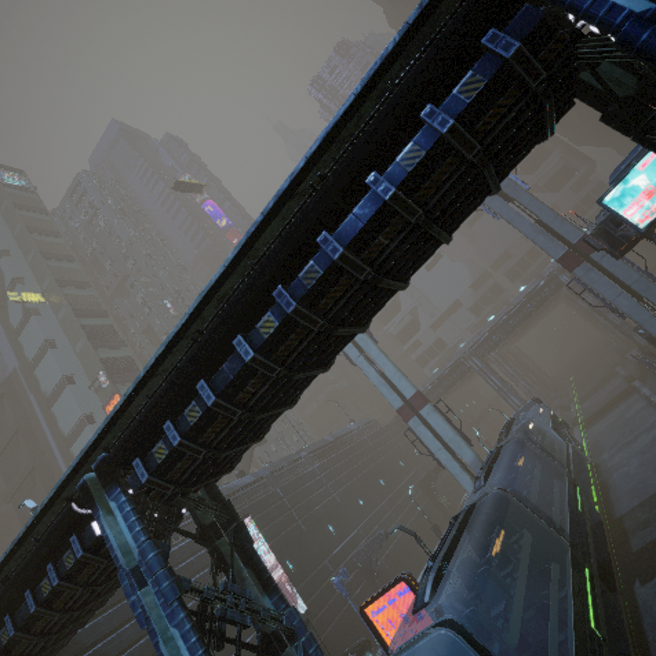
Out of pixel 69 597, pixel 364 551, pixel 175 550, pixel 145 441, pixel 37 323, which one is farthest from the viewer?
pixel 37 323

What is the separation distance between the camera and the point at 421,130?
711cm

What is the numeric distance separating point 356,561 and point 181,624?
93.1 ft

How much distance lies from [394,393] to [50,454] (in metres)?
46.2

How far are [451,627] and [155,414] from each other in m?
7.51

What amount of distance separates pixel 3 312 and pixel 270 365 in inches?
2666

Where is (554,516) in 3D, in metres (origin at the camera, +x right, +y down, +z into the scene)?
(8.49, 7.03, 18.12)

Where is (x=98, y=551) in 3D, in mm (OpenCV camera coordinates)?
(-5765, 5534, 11143)

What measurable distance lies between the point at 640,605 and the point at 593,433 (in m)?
27.9

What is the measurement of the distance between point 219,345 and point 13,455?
6651 centimetres

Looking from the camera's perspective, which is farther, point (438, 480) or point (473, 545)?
point (438, 480)

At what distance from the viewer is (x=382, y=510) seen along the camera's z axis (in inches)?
1691

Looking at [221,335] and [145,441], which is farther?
[145,441]

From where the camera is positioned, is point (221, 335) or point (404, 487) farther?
point (404, 487)

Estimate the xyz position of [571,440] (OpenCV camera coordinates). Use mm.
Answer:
(16215, 7384, 31809)

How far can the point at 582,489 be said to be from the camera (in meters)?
23.4

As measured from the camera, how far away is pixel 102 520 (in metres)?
10.6

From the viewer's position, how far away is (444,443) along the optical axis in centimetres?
3029

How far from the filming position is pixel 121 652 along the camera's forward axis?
20.5m

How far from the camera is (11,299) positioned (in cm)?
5527

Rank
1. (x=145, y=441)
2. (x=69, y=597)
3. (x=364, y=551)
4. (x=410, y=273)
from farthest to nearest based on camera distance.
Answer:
(x=364, y=551), (x=69, y=597), (x=145, y=441), (x=410, y=273)

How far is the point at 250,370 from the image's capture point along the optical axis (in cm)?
899

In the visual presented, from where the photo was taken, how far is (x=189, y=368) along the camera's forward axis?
29.9 ft
